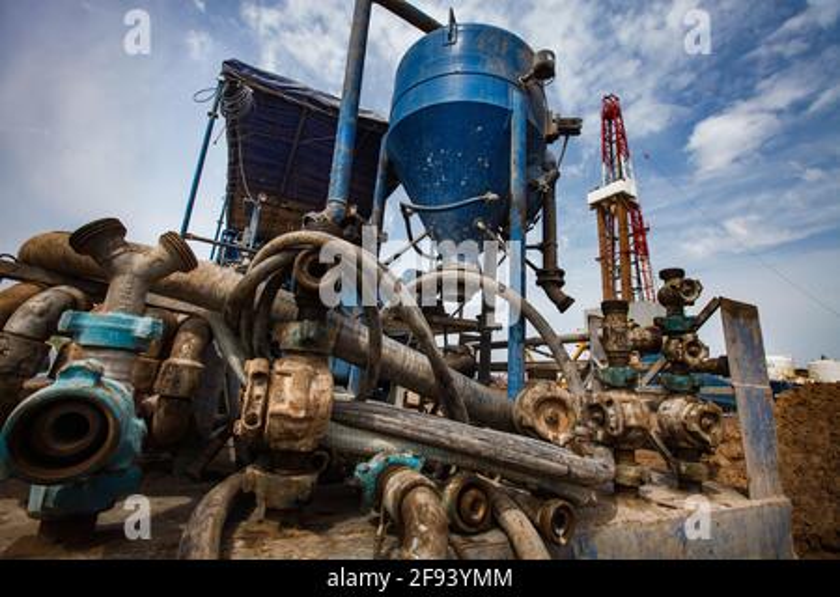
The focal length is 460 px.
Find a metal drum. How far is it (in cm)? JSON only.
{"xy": [463, 129], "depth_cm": 342.4}
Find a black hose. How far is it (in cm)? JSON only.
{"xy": [404, 308], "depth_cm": 147.3}
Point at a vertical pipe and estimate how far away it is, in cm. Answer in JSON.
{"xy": [519, 237], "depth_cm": 318.7}
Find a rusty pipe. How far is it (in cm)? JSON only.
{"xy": [284, 306], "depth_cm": 181.1}
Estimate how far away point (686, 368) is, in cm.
220.4
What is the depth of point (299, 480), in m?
1.29
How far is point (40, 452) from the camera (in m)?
1.11
